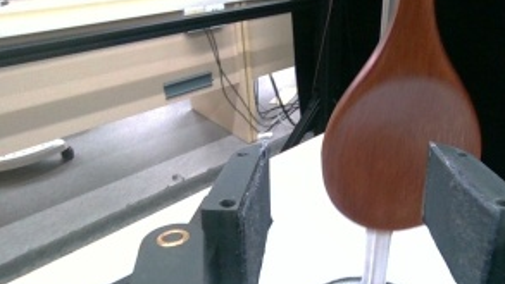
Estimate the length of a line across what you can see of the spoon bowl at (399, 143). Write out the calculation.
Actual size ≈ 5.6 cm
Edges: (361, 69), (475, 118)
Size in the image = √((475 - 361)² + (118 - 69)²) = 124 px
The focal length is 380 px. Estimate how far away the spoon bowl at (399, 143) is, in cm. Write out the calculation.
Distance = focal length · actual size / size in the image = 380 · 5.6 / 124 = 17.2 cm
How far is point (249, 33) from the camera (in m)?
1.564
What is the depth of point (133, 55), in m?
1.289
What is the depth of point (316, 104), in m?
1.461
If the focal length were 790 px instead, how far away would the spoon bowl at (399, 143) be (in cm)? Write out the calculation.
Distance = focal length · actual size / size in the image = 790 · 5.6 / 124 = 35.7 cm
